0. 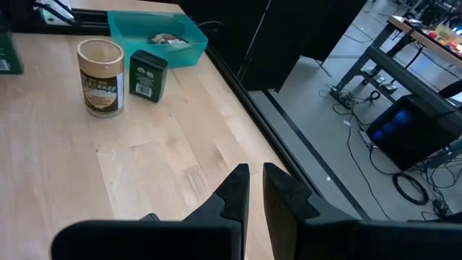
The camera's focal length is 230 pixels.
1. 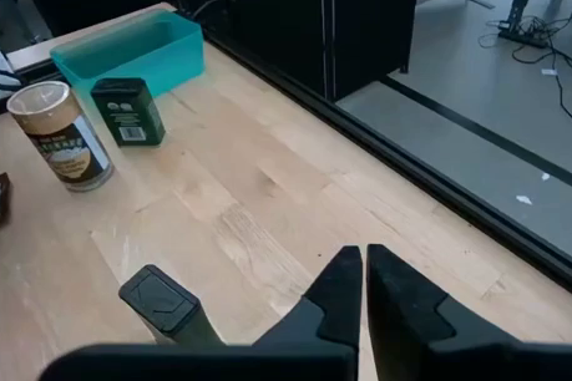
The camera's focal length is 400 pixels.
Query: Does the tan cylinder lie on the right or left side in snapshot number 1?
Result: left
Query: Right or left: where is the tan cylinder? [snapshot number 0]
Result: left
